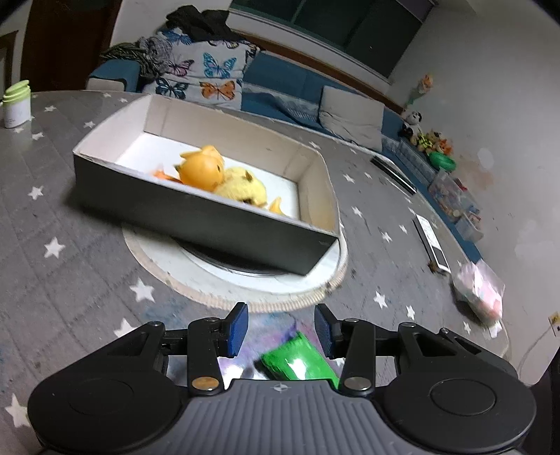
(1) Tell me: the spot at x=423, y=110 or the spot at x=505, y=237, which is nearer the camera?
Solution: The spot at x=505, y=237.
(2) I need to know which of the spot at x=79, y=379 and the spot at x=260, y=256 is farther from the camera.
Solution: The spot at x=260, y=256.
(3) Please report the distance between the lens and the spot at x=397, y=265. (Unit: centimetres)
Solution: 39.1 centimetres.
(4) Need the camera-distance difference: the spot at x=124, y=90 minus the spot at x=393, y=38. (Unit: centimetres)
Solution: -123.0 centimetres.
